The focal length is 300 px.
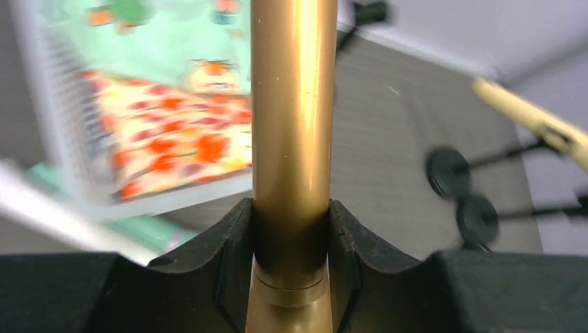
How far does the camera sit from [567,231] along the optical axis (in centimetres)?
65.1

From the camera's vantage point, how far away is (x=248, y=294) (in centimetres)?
12.0

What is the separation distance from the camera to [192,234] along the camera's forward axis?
1.173 ft

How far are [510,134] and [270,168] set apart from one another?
833 millimetres

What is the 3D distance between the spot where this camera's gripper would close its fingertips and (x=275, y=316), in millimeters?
51

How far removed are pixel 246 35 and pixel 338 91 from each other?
19.9 cm

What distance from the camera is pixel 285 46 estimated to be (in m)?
0.100

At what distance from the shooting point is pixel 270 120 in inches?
4.24

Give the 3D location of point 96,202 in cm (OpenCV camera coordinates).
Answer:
(-18.1, 3.1, 27.2)

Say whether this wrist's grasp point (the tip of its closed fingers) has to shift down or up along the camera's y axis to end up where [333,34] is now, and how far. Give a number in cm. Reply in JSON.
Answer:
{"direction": "up", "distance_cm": 6.5}

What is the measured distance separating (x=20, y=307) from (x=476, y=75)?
901mm

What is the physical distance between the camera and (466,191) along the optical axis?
1.947ft

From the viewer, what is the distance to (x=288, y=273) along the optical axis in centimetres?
12.1

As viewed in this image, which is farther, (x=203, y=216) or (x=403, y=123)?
(x=403, y=123)

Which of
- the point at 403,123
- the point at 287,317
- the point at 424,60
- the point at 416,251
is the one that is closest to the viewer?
the point at 287,317

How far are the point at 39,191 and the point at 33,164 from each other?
0.051 m

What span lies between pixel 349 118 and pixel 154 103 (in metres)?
0.324

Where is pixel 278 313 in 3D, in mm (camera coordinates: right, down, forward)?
(-7, 62, 126)

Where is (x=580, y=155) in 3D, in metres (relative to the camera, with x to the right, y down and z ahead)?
(0.388, -0.018, 0.402)

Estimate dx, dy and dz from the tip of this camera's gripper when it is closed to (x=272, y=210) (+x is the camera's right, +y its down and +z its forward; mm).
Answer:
(-6, -2, -34)

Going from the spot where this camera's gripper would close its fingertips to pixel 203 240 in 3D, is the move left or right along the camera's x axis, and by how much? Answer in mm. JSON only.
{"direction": "left", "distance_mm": 25}

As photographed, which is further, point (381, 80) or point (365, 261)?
point (381, 80)

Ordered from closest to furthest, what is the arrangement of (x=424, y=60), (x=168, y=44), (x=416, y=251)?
(x=168, y=44), (x=416, y=251), (x=424, y=60)

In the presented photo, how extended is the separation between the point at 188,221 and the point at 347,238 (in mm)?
340

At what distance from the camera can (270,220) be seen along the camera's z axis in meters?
0.117

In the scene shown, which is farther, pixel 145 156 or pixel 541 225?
pixel 541 225

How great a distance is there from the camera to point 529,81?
0.767 meters
